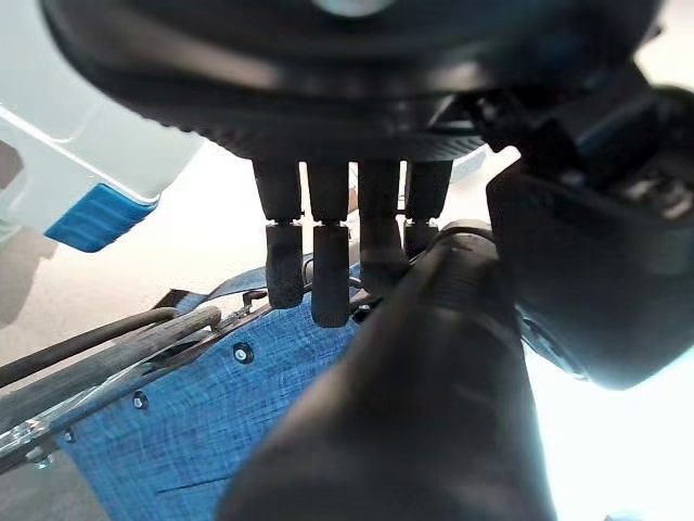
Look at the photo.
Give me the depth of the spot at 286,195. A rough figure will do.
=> Somewhere near 12 cm.
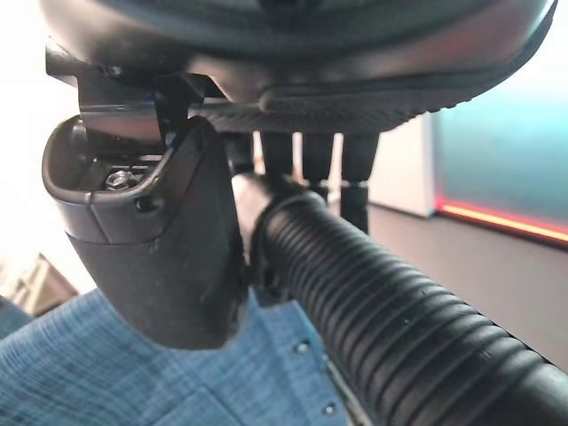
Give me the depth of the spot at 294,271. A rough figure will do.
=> Somewhere near 8 cm.
